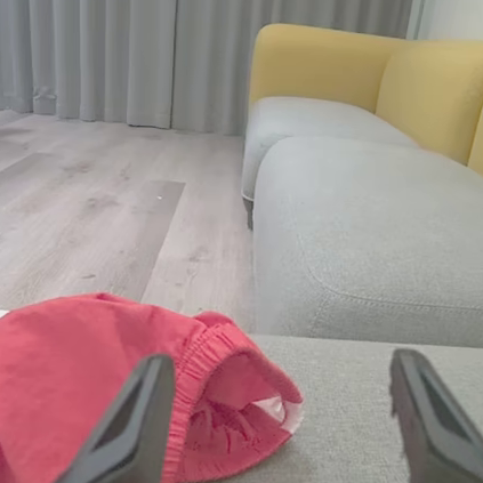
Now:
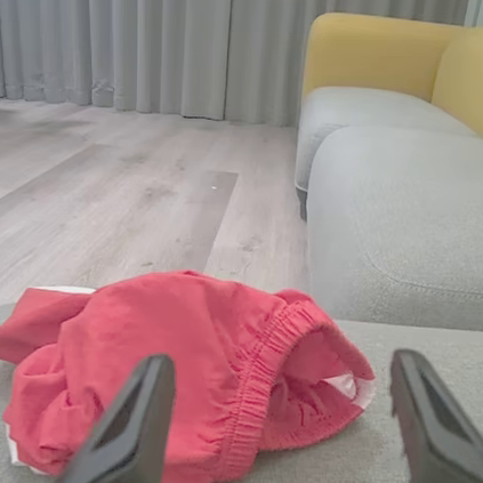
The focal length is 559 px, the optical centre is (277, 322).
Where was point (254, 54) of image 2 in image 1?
[200, 63]
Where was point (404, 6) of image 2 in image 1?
[348, 18]
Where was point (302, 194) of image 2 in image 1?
[248, 204]
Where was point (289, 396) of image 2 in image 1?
[214, 423]
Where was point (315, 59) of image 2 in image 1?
[261, 69]
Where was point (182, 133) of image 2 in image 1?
[127, 141]
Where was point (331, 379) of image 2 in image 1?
[260, 403]
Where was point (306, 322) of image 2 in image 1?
[225, 347]
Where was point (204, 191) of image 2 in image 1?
[150, 201]
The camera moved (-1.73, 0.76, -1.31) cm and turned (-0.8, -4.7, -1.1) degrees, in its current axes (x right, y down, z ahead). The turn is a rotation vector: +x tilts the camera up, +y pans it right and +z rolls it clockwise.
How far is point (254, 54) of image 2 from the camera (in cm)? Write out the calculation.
Same point in image 1: (200, 63)
Lens distortion: small
Corrected for the turn = (200, 63) rotated by (0.8, 4.7, 1.1) degrees = (251, 54)
Parallax in x = 251 - 254 = -3 px, too small to triangulate
Depth by eye ≈ 346.9 cm
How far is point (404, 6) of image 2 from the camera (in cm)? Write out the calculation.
Same point in image 1: (348, 18)
Lens distortion: small
Corrected for the turn = (348, 18) rotated by (0.8, 4.7, 1.1) degrees = (402, 5)
Parallax in x = 402 - 404 = -2 px, too small to triangulate
Depth by eye ≈ 334.2 cm
